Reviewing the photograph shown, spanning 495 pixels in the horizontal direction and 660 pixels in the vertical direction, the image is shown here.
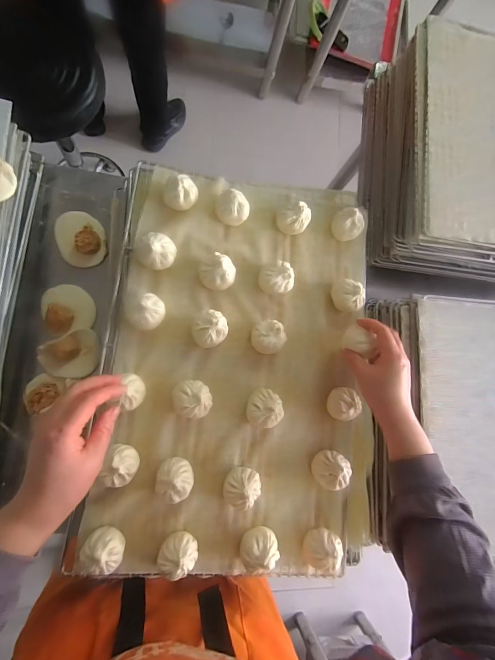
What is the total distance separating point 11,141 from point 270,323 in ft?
1.541

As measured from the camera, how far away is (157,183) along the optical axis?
1.625 ft

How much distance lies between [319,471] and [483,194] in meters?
0.523

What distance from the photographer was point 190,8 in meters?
1.279

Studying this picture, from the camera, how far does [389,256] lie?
23.19 inches

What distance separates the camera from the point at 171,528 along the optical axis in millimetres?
446

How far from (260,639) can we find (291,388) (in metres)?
0.337

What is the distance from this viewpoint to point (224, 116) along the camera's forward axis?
154.6 centimetres

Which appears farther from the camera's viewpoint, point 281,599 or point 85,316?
point 281,599

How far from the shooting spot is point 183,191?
0.474 m

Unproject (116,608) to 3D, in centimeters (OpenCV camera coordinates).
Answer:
(-17.0, 36.1, 42.1)

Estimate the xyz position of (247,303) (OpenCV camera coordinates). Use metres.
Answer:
(0.000, -0.043, 0.516)

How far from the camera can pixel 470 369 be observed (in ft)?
1.659

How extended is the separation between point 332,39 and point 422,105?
1044mm

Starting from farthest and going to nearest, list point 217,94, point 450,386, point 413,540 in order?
point 217,94
point 450,386
point 413,540

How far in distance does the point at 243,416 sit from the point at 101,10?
1.394 m

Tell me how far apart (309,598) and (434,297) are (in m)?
1.406

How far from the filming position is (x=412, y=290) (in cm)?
68.8

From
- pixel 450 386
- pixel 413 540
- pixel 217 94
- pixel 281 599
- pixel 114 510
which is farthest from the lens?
pixel 217 94

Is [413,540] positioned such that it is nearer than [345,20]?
Yes

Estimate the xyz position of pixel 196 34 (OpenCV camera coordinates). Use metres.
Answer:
(-0.212, -1.216, 1.334)

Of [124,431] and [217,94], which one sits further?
[217,94]

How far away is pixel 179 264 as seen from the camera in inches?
19.57
